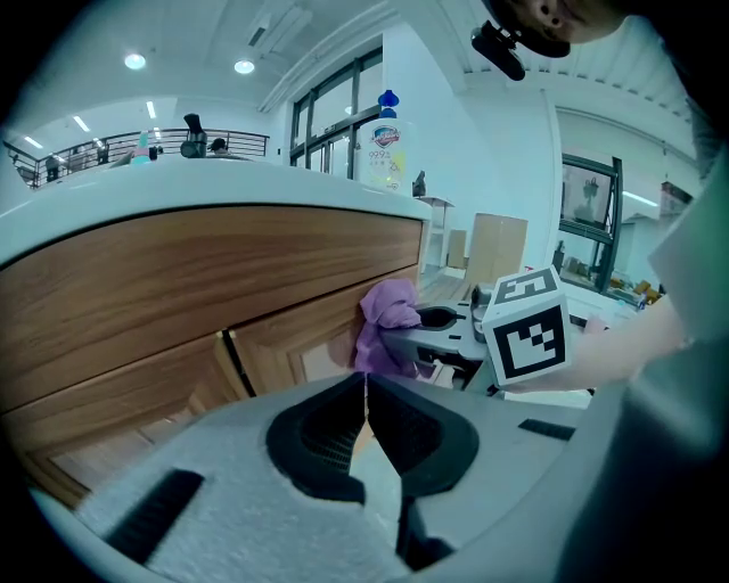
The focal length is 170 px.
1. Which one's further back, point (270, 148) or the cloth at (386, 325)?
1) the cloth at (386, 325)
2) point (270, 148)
2
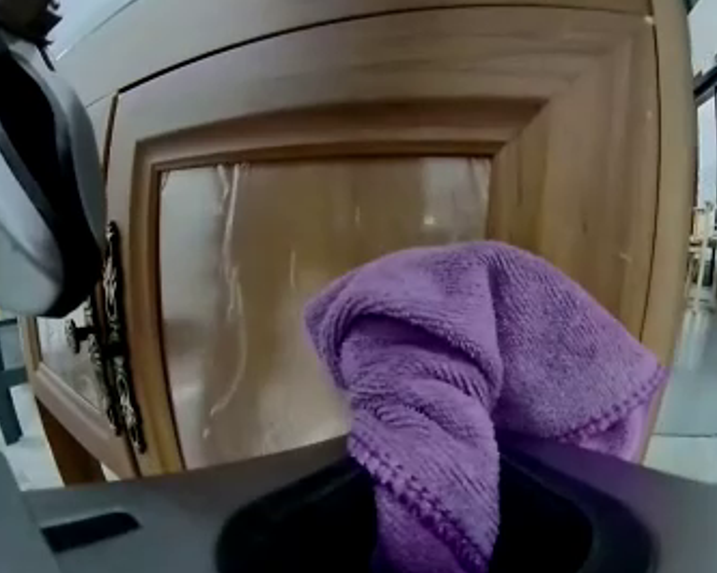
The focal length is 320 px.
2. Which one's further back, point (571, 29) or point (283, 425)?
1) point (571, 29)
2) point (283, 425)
2
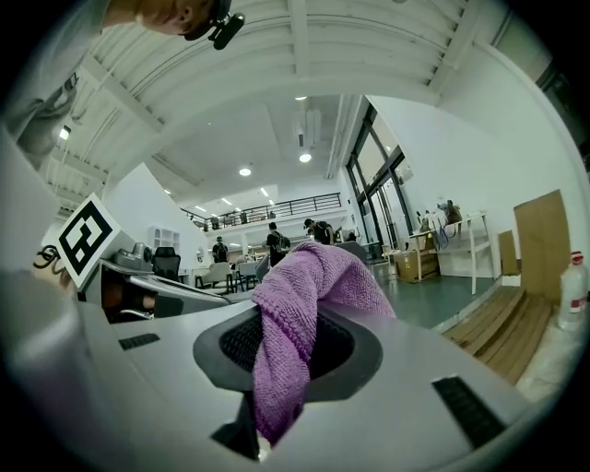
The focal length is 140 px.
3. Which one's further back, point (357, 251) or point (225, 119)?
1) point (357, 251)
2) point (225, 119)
2
